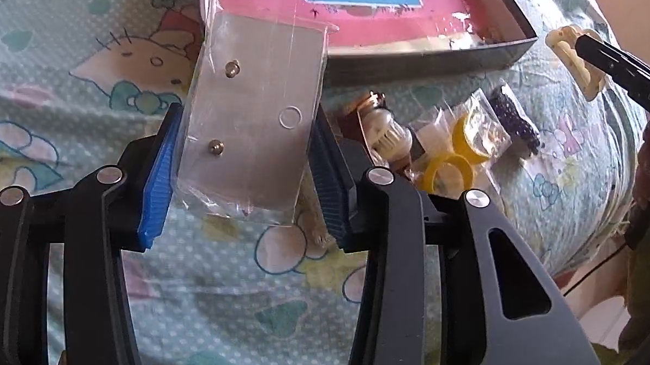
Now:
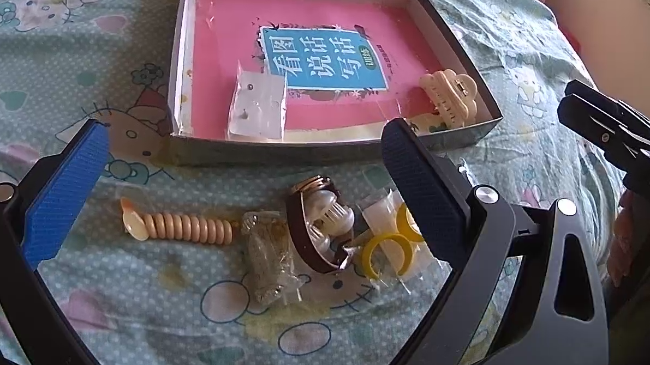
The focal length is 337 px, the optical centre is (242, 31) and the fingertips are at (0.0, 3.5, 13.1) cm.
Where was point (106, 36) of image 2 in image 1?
out of view
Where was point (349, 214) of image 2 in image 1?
[407, 135]
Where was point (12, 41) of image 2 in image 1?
out of view
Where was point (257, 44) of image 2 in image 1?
out of view
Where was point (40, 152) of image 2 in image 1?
[52, 92]
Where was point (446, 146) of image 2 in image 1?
[484, 67]
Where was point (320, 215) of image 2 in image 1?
[378, 136]
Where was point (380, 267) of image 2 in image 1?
[441, 193]
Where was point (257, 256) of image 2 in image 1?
[312, 191]
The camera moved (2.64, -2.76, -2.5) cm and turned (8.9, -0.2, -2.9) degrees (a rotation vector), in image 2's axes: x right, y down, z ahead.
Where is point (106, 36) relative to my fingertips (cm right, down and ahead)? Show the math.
Match in image 1: out of view, so can't triangulate
Estimated depth ~ 29.3 cm
Right of the camera ~ -12.6 cm
Down from the camera ~ 0.4 cm
Offset = (right, down, depth) - fingertips = (-12.6, 0.4, 29.3) - (0.0, 3.5, 13.1) = (-12.6, -3.1, 16.2) cm
Between the fingers? no
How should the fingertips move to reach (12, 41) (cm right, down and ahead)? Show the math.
Match in image 1: out of view, so can't triangulate
Estimated depth ~ 27.0 cm
Right of the camera ~ -22.2 cm
Down from the camera ~ 1.0 cm
Offset = (right, down, depth) - fingertips = (-22.2, 1.0, 27.0) - (0.0, 3.5, 13.1) = (-22.2, -2.5, 13.9) cm
Between the fingers? no
